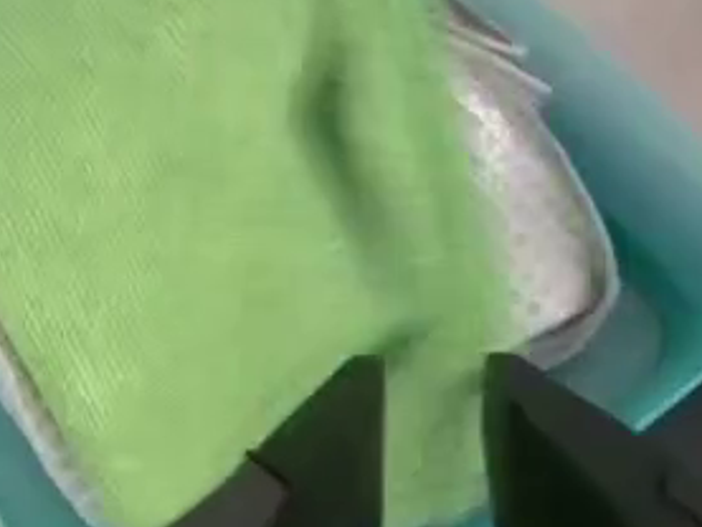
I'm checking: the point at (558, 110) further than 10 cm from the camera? Yes.
